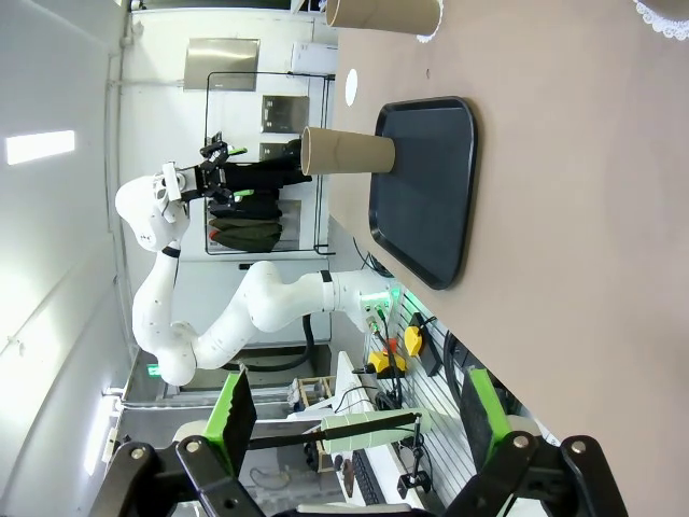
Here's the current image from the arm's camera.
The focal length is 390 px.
### So how far away from us is the spot at column 223, row 219 in this picture? (Unit: feet) Number only.
13.1

### I want to know how far the spot at column 98, row 138 is from the camera. (Unit: feet) Number only.
10.4

### What is the depth value of the spot at column 310, row 373? (Unit: feet) Number only.
17.8

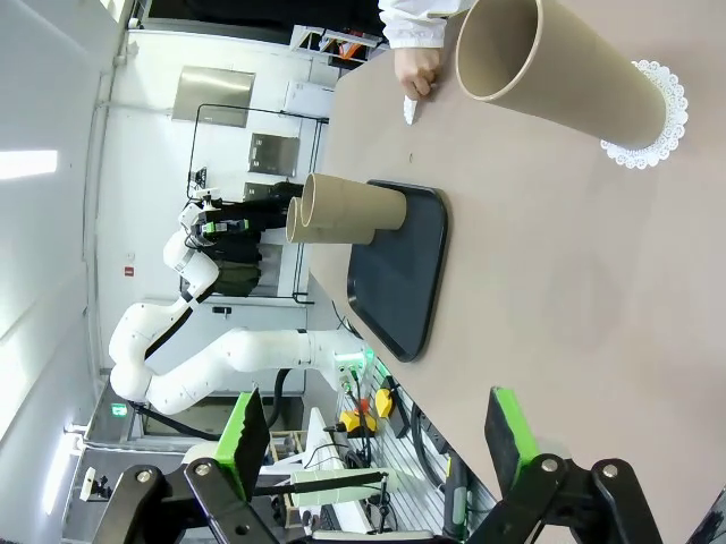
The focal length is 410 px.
### So how far away from us is the spot at column 511, row 27 in this picture? (Unit: feet) Number only.
0.8

### I want to know how far the spot at column 383, row 474 is from the camera. (Unit: feet) Number only.
2.8

### What is the depth value of the spot at column 601, row 168? (Unit: feet) Number only.
1.0

